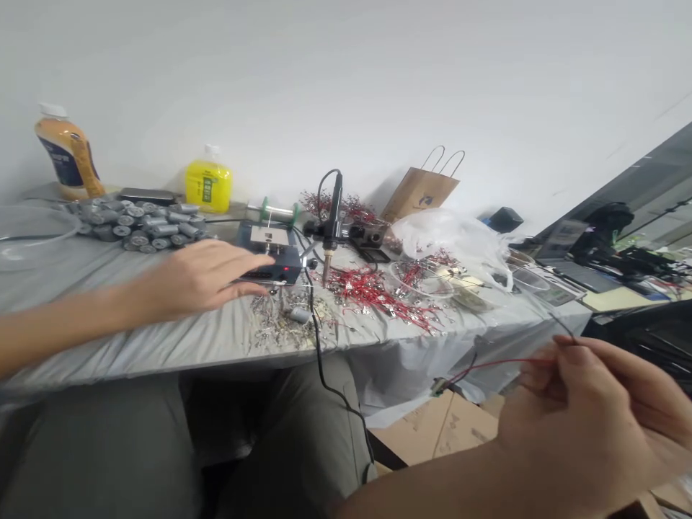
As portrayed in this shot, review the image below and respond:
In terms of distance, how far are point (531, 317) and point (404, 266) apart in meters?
0.392

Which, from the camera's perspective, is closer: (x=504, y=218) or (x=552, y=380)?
(x=552, y=380)

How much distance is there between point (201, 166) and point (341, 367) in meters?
0.643

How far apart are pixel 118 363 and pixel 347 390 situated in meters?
0.362

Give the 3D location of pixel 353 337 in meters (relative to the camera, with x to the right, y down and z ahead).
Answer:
(0.010, 0.161, 0.359)

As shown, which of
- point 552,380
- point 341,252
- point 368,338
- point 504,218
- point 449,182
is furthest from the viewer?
point 504,218

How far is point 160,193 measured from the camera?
20.41 inches

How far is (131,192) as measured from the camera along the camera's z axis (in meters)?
0.503

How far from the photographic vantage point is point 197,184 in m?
0.497

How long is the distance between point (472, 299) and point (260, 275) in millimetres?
482

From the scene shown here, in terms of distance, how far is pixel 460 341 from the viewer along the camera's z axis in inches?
19.34

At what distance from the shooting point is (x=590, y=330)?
3.394 feet

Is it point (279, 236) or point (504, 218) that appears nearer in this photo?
point (279, 236)

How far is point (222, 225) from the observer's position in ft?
1.697

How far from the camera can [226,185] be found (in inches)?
20.30

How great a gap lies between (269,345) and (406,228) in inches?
17.51

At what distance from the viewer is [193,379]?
0.773 metres

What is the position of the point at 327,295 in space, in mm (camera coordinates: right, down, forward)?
(-37, 89, 425)

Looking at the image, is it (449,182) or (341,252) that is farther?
(449,182)

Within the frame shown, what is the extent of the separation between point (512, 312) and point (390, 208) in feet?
1.646

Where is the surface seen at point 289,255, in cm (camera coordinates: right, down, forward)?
(-10.1, -1.0, 38.9)

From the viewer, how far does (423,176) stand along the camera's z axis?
69.7 centimetres

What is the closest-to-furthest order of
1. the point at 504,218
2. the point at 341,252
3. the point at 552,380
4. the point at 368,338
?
the point at 552,380 → the point at 368,338 → the point at 341,252 → the point at 504,218
